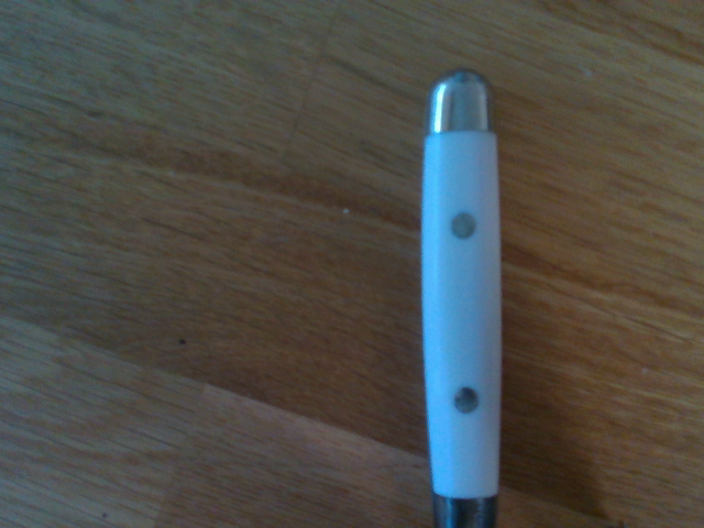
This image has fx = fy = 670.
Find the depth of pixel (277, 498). Depth: 0.15 m.
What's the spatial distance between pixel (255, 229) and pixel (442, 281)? About 0.04 m apart.
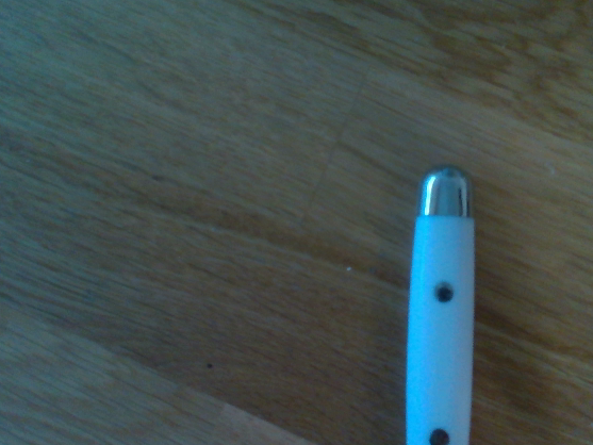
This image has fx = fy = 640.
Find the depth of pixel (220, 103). Depth: 0.18 m.
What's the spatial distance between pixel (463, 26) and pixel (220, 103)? About 0.07 m apart.
